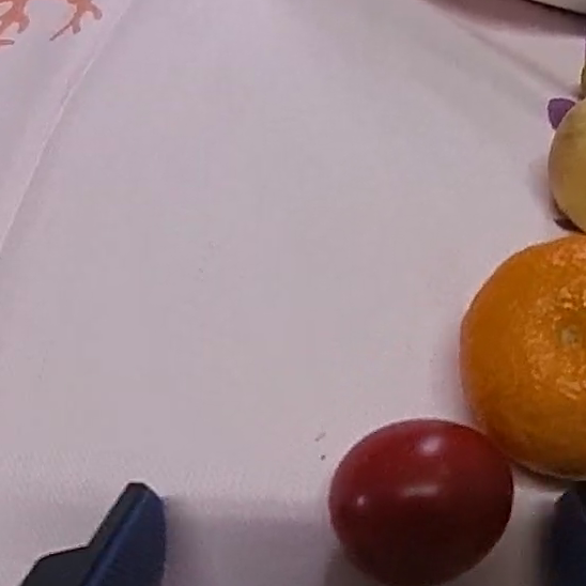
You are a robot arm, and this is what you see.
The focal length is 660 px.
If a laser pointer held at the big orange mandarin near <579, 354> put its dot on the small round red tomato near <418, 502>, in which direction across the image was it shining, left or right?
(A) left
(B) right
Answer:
(A)
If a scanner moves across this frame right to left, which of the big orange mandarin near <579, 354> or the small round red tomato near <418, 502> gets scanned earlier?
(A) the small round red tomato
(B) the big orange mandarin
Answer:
(B)
